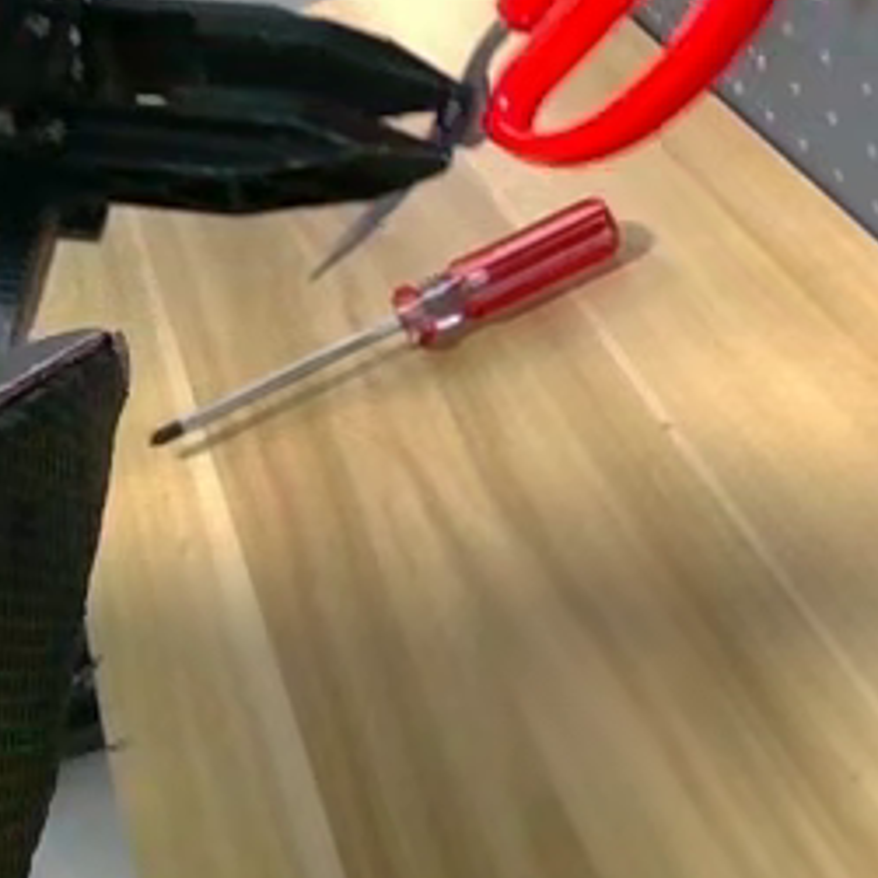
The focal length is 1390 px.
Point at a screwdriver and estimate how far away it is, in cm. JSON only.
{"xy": [505, 278], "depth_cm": 48.7}
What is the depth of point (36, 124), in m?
0.267
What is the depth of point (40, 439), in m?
0.084
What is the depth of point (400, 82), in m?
0.293
